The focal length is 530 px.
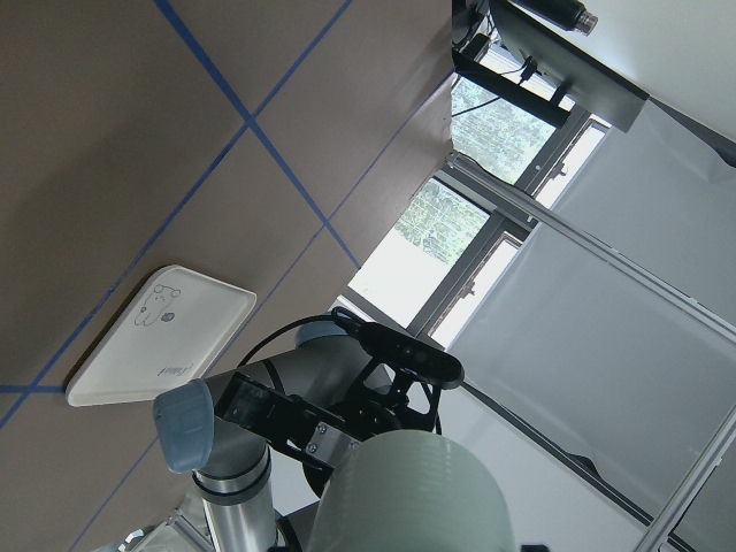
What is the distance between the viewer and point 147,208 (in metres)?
0.583

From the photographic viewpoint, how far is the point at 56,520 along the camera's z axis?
864 millimetres

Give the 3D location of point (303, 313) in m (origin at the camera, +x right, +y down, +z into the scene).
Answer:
(-0.151, 0.081, 1.240)

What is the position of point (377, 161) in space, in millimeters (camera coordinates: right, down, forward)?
(19, -229, 1046)

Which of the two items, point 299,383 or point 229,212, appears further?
point 229,212

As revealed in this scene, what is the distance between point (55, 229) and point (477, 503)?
46.3 centimetres

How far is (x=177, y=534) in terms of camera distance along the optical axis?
1507mm

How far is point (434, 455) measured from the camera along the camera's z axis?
21.5 centimetres

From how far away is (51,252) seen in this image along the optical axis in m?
0.510

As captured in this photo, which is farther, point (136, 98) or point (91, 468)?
point (91, 468)

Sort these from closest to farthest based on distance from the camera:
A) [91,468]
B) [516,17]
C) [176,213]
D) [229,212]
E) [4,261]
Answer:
[4,261] → [176,213] → [229,212] → [91,468] → [516,17]

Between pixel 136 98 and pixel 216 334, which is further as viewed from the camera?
pixel 216 334

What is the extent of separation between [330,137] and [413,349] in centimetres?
50.0

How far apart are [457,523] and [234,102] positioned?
20.68 inches

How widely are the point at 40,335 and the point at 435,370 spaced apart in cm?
43.2

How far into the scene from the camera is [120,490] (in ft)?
3.295

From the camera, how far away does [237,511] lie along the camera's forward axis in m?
0.521

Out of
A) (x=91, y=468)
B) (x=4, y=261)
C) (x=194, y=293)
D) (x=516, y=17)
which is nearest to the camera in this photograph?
(x=4, y=261)

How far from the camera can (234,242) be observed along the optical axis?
0.783m

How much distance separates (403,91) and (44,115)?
2.106 ft

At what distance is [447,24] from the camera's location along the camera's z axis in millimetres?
915

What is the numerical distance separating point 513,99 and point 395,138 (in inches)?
12.88

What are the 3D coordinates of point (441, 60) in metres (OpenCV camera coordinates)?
(0.135, -0.404, 0.989)
